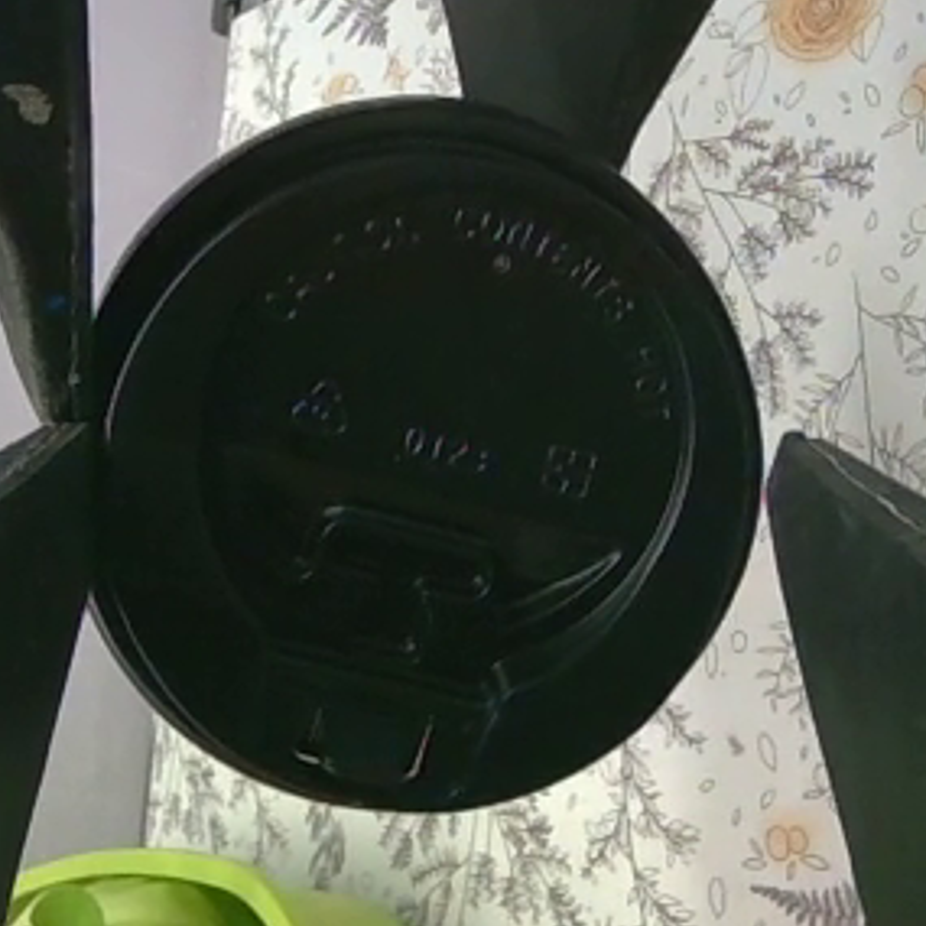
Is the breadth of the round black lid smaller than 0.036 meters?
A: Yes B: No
B
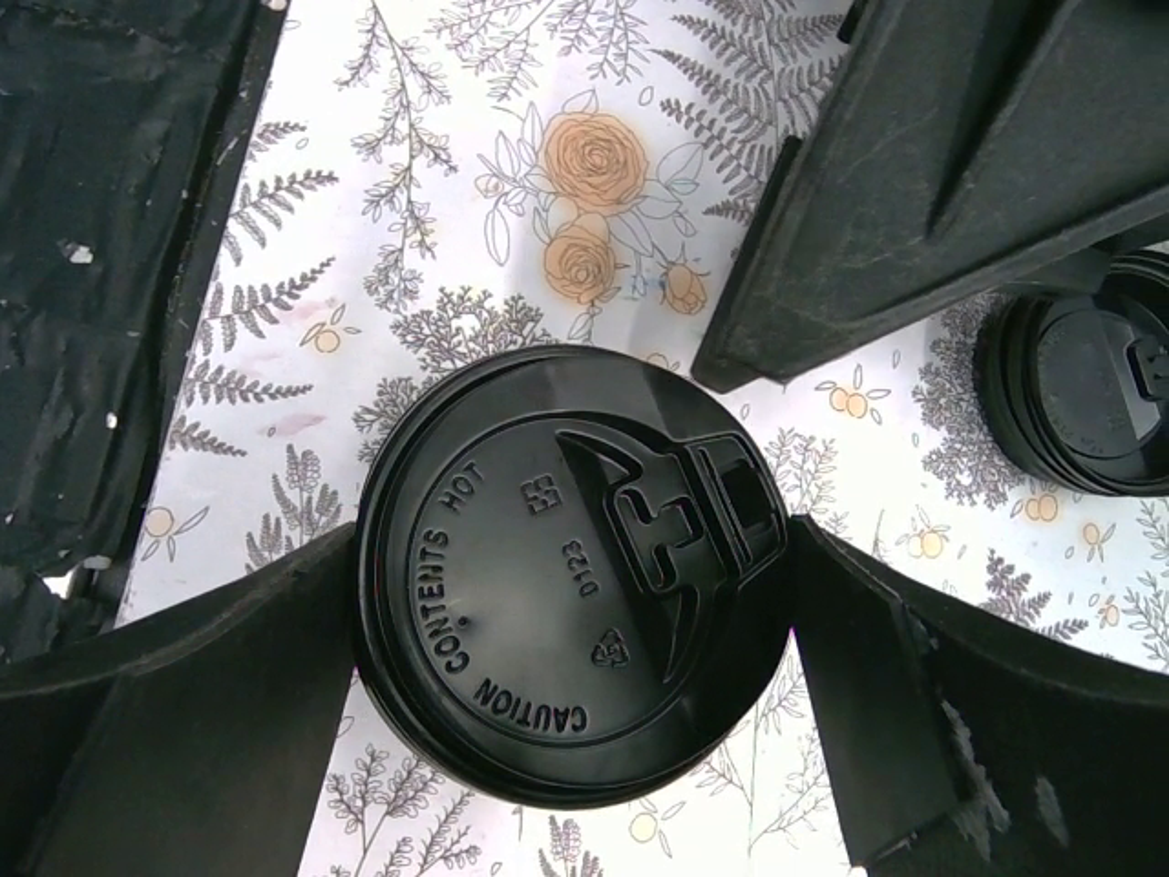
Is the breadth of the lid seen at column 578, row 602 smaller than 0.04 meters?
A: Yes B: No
B
